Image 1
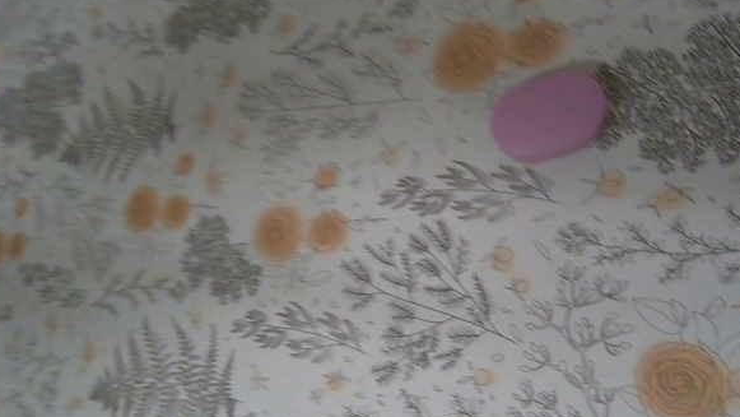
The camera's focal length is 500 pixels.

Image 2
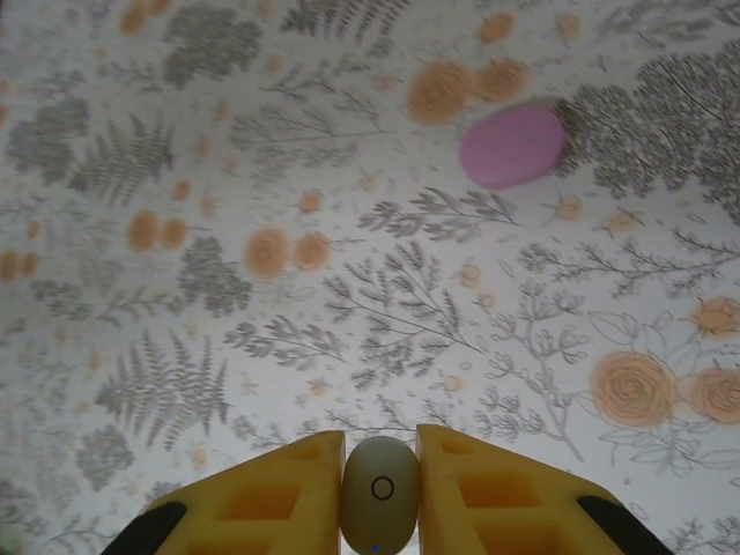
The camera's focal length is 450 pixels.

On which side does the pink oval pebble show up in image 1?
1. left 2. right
2. right
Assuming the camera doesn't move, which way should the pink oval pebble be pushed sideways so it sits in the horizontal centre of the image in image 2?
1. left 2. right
1. left
